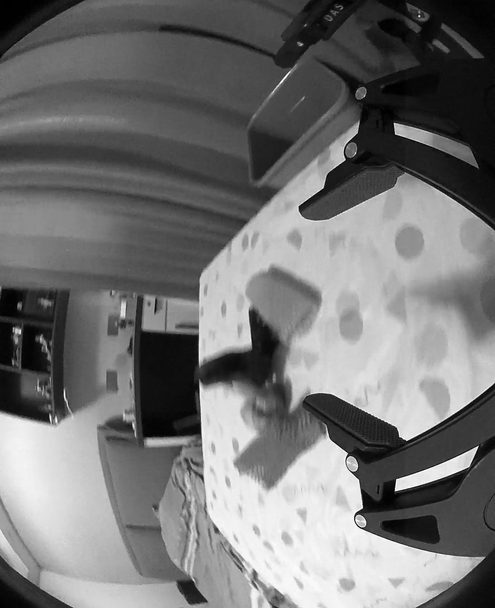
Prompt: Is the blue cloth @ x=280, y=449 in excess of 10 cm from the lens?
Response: yes

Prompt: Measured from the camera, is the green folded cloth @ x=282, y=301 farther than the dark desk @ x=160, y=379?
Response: no

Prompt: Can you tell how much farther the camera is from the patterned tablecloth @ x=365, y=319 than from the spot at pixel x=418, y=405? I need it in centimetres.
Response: 6.3 cm more distance.

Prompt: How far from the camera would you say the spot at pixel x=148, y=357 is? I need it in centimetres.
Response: It's roughly 133.5 cm from the lens.

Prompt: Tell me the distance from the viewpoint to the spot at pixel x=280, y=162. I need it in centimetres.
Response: 27.5 cm.

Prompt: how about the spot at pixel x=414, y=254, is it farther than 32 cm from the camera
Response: no

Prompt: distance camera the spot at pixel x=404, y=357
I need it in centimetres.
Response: The camera is 15.6 cm from the spot at pixel x=404, y=357.

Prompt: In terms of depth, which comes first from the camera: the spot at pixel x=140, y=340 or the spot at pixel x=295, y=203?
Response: Pretty sure it's the spot at pixel x=295, y=203.

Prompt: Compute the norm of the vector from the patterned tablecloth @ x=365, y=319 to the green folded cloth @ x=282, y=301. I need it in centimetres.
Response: ~10.4 cm

